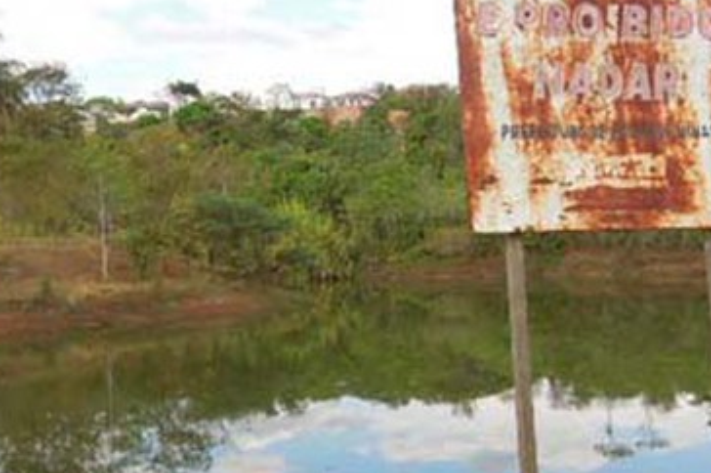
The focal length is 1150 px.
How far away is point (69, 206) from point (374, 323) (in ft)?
44.5

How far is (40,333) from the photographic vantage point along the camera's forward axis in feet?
122

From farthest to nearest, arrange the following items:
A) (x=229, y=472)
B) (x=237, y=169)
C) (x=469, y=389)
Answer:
1. (x=237, y=169)
2. (x=469, y=389)
3. (x=229, y=472)

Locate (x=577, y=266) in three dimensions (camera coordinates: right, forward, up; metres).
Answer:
(10.40, 53.61, -1.42)

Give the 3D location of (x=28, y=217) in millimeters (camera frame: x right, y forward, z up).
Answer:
(-12893, 45347, 727)

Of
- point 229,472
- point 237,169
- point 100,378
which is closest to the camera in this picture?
point 229,472

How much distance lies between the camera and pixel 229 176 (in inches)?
2073

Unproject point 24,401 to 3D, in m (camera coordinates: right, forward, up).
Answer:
(-7.00, 24.24, -3.49)

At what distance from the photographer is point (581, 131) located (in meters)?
6.83

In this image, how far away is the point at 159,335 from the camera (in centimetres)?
3642

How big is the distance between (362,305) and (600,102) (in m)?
38.3

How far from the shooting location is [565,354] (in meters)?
27.0

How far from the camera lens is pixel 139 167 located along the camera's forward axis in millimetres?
45440

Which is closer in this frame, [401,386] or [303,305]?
[401,386]

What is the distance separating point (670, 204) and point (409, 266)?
49670 mm

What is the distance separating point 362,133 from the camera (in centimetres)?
6467

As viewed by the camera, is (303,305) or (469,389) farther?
(303,305)

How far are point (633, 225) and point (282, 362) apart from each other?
2315 cm

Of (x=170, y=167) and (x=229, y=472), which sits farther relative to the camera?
(x=170, y=167)

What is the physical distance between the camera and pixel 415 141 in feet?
222

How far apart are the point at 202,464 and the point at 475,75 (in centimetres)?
1103

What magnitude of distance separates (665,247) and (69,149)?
87.6ft

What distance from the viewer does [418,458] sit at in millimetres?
15994
